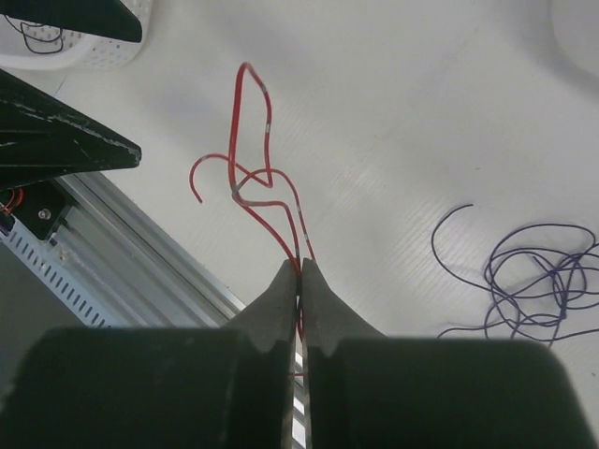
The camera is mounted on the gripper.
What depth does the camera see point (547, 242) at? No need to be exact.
0.33 m
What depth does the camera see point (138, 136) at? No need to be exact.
0.41 m
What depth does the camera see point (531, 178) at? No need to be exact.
0.33 m
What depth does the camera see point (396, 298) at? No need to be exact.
0.36 m
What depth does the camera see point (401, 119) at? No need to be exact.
0.35 m
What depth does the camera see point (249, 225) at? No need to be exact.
0.39 m
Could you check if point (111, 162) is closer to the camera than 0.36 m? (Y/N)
Y
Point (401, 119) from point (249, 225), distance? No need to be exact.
0.19 m
